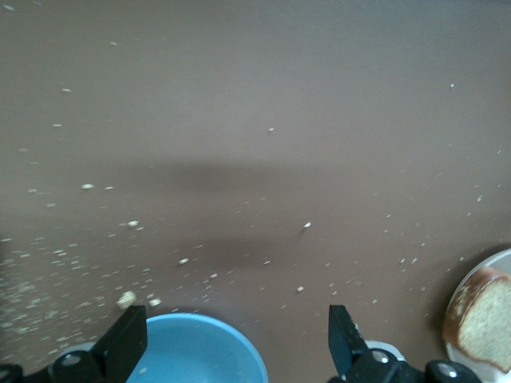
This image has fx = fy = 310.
To reach the blue plate at column 192, row 347, the bread slice at column 477, row 317 would have to move horizontally in the image, toward the left.
best vertical move in the frame to get away from the blue plate at column 192, row 347: up
